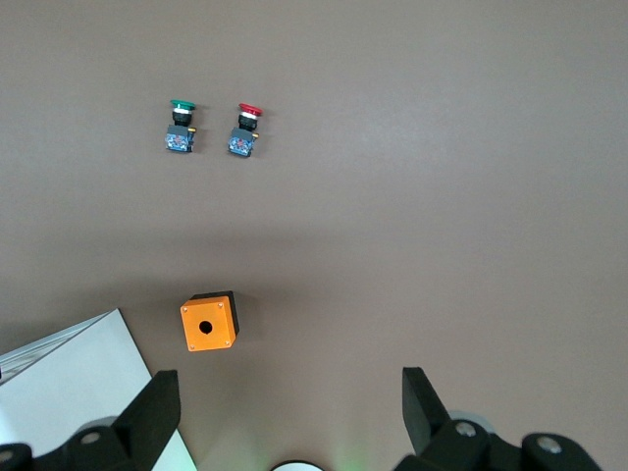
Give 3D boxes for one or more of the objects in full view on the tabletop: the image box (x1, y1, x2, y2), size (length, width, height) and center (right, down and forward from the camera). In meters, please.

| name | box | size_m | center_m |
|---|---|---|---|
| orange box | [181, 291, 239, 352] | [0.084, 0.084, 0.064] | [-0.169, 0.139, 0.646] |

